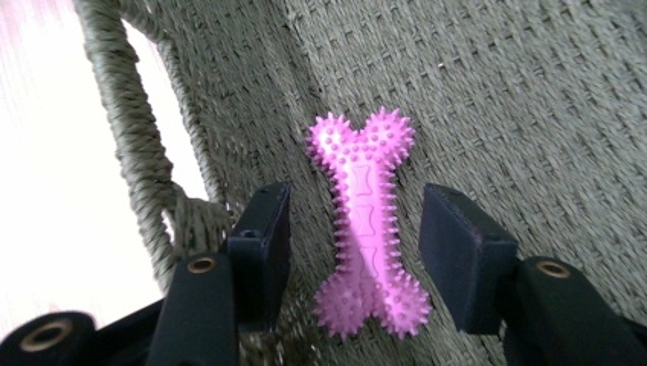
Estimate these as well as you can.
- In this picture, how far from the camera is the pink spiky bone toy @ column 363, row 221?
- 16.8 centimetres
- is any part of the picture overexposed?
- yes, the area at the left edge is very bright and washed out.
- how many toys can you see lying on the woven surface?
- there's just one toy on it.
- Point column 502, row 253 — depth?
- 7.0 centimetres
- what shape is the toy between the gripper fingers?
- it's shaped like a dog bone, with two rounded lobes at each end.
